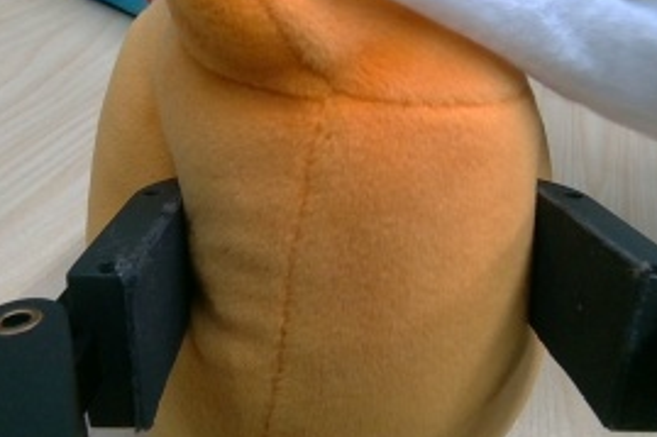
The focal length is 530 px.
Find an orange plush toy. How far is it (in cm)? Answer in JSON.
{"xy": [340, 128], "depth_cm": 7.0}
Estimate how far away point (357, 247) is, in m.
0.072
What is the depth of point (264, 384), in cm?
7.6
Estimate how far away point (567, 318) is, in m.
0.081
